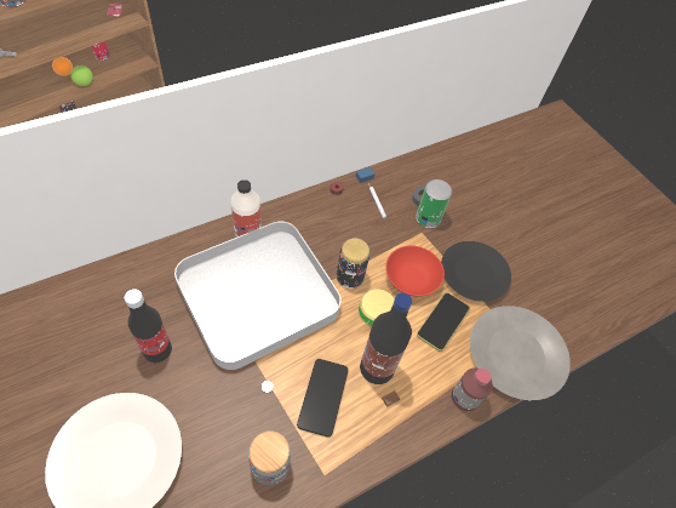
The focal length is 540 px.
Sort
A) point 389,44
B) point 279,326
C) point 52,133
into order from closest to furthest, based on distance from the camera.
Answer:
point 52,133 < point 279,326 < point 389,44

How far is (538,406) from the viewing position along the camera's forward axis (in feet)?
6.786

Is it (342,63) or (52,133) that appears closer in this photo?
(52,133)

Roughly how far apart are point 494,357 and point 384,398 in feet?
0.904

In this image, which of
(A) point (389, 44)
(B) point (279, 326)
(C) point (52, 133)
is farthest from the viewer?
(A) point (389, 44)

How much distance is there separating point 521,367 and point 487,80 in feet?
2.837

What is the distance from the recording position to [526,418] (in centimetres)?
203.7

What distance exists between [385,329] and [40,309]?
0.764 m

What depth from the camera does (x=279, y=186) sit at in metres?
1.492

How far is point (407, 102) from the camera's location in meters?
1.483

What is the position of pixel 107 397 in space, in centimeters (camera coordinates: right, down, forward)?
(-45.4, 28.1, 105.6)

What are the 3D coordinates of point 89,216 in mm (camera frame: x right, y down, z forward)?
(-575, -87, 1233)

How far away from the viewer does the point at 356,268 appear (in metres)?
1.193

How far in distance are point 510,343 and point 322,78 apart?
2.467 ft

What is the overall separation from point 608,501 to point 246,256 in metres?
1.578

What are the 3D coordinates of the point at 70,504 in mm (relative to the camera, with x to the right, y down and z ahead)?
(-474, 445, 953)

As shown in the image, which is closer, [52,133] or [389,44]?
[52,133]

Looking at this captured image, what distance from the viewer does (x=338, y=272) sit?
1.245 metres

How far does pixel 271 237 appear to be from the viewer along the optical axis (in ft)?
4.362

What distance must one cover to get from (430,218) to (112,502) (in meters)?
0.924

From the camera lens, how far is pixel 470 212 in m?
1.438

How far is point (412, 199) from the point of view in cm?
144.2
